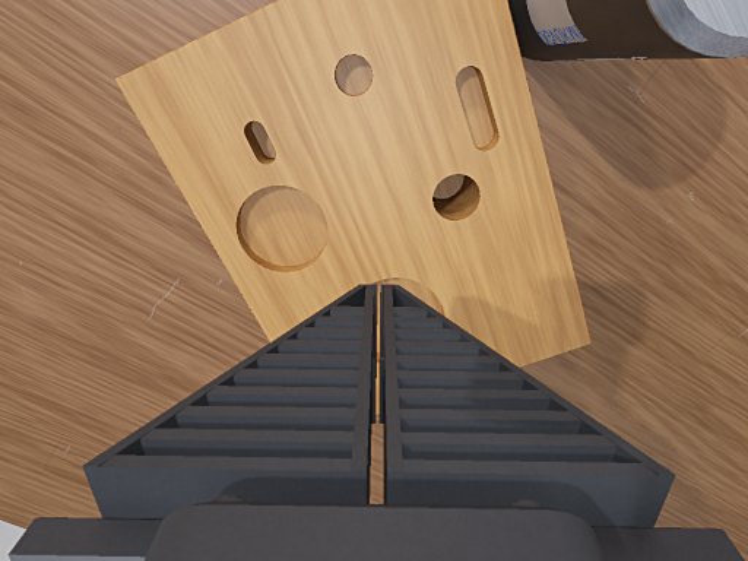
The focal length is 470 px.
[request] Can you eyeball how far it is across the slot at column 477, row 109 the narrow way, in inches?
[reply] ~0.4 in
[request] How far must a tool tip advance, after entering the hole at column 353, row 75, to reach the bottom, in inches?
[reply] ~0.4 in
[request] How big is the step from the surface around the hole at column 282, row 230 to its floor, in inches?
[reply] ~0.3 in
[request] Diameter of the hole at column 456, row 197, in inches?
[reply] ~0.8 in
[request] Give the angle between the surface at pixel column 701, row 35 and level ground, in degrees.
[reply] ~45°
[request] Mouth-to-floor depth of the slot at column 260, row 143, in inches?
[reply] ~0.6 in
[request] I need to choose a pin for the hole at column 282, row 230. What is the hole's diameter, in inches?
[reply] ~1.6 in
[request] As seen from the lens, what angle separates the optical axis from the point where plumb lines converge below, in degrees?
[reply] ~25°
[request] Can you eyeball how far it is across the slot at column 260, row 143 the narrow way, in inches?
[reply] ~0.3 in
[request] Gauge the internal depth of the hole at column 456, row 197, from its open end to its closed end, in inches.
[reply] ~1.5 in
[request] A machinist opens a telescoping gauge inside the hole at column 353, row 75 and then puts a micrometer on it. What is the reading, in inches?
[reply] ~0.6 in
